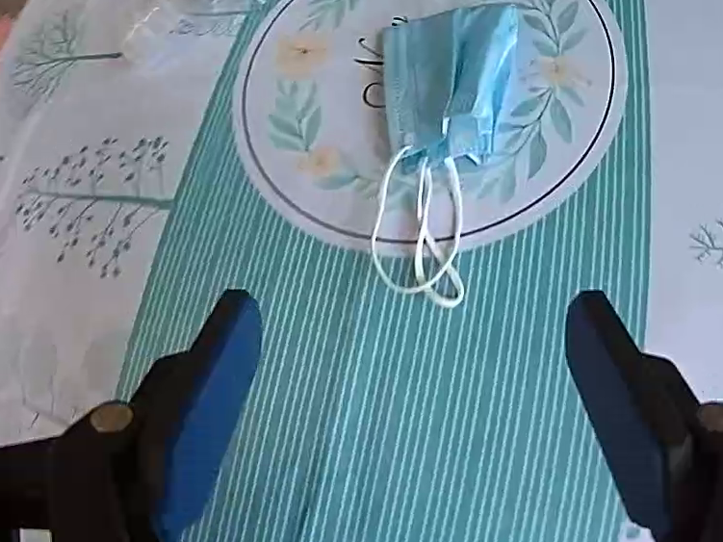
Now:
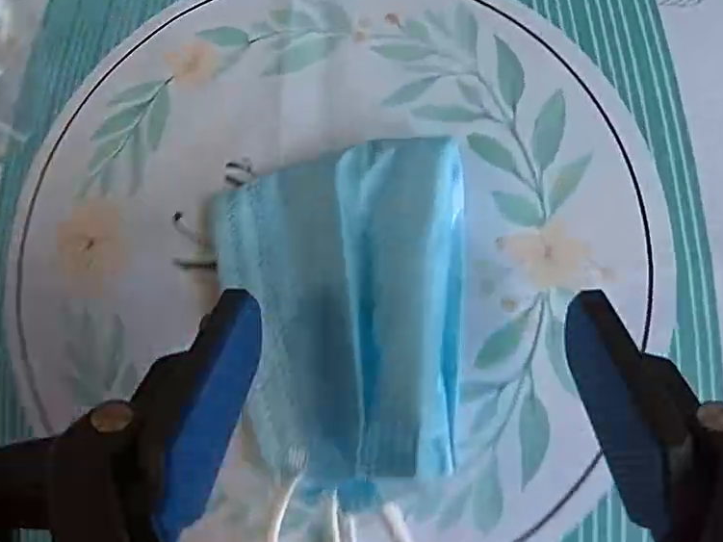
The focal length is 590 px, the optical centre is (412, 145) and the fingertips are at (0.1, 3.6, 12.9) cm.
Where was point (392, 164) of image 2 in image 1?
[482, 12]
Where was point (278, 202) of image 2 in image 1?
[420, 29]
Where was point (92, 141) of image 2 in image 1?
[311, 4]
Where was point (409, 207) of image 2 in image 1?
[488, 25]
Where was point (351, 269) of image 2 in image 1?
[455, 49]
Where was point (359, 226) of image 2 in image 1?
[462, 38]
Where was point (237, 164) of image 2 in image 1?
[399, 18]
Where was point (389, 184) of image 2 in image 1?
[479, 19]
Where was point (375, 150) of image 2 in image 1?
[475, 8]
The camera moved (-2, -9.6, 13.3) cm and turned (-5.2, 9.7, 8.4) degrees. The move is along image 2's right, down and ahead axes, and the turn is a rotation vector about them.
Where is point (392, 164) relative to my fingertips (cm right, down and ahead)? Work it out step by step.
Same point in image 1: (482, 12)
Lens distortion: small
With the camera's turn undone = (482, 12) rotated by (5.2, -9.7, -8.4) degrees = (358, -47)
Parallax in y = -47 - 164 = -211 px
Pixels from centre = -47 - 145 = -192 px
Depth = (focal length · move down - pixels from centre · move ahead) / parallax = (590 · (-9.6) - (-192) · 13.3) / (-211) = (-5664 - (-2553.6)) / (-211) = -3110.4 / (-211) = 14.7 cm
Right of the camera = (x - centre x) · depth / focal length = (392 - 412) · 14.7 / 590 = -0.5 cm
Down from the camera = (y - centre y) · depth / focal length = (164 - 145) · 14.7 / 590 = 0.5 cm
From the fingertips = (right, down, depth) - fingertips = (-0.5, 0.5, 14.7) - (0.1, 3.6, 12.9) = (-0.6, -3.1, 1.8) cm
Would closing now pinch that exact spot? no
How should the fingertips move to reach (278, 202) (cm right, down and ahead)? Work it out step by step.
Same point in image 1: (420, 29)
Lens distortion: small
With the camera's turn undone = (420, 29) rotated by (5.2, -9.7, -8.4) degrees = (297, -22)
Parallax in y = -22 - 202 = -224 px
Pixels from centre = -22 - 145 = -167 px
Depth = (focal length · move down - pixels from centre · move ahead) / parallax = (590 · (-9.6) - (-167) · 13.3) / (-224) = (-5664 - (-2221.1)) / (-224) = -3442.9 / (-224) = 15.4 cm
Right of the camera = (x - centre x) · depth / focal length = (278 - 412) · 15.4 / 590 = -3.5 cm
Down from the camera = (y - centre y) · depth / focal length = (202 - 145) · 15.4 / 590 = 1.5 cm
From the fingertips = (right, down, depth) - fingertips = (-3.5, 1.5, 15.4) - (0.1, 3.6, 12.9) = (-3.6, -2.1, 2.5) cm
Would closing now pinch that exact spot? no
